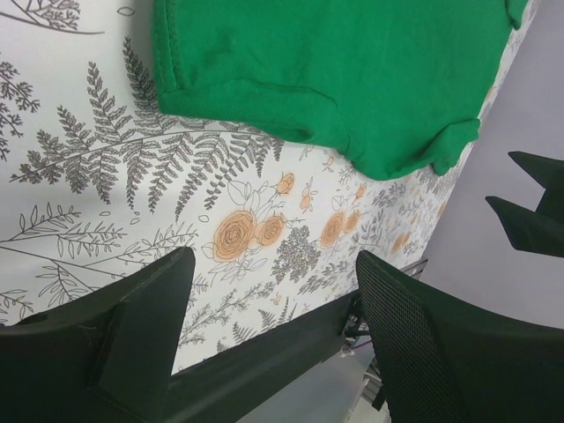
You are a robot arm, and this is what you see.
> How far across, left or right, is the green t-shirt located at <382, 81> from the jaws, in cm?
9.4 cm right
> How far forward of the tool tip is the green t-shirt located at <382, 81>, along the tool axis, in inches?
7.8 in
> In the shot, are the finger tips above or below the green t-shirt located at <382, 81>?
below
